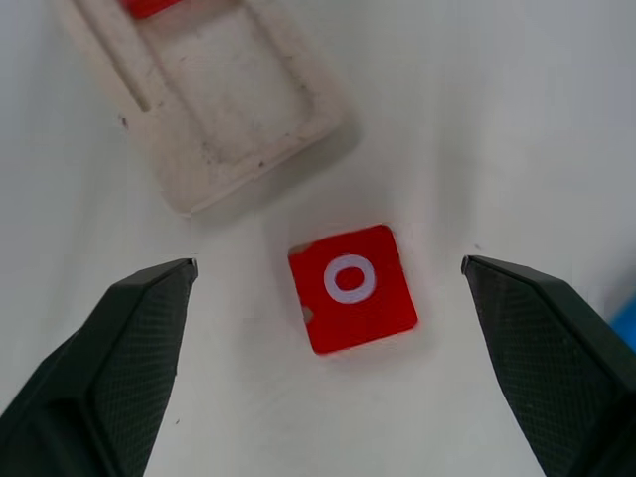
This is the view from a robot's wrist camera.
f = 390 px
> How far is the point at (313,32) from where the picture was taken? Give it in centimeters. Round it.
The camera is 14 cm from the point at (313,32).
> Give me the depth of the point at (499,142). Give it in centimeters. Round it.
14 cm or so.
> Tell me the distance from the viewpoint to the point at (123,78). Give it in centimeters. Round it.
13 cm from the camera.
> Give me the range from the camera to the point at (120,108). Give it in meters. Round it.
0.13 m from the camera.
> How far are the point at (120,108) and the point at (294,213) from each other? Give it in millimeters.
Somewhere around 68 mm.
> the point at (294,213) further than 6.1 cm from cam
yes
